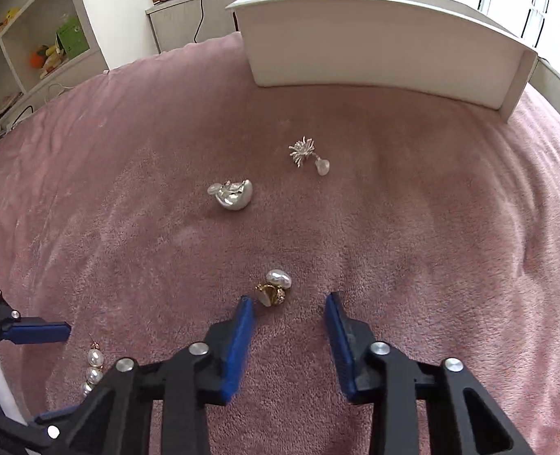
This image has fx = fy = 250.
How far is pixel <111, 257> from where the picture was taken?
Estimated at 14.6 centimeters.

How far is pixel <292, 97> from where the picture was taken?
Estimated at 20.9 centimeters.

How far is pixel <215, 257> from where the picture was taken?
Estimated at 13.8 centimeters.

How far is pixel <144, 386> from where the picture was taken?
Estimated at 6.2 centimeters.

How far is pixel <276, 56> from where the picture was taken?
Estimated at 19.6 centimeters.

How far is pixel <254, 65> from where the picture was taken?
Estimated at 20.8 centimeters.

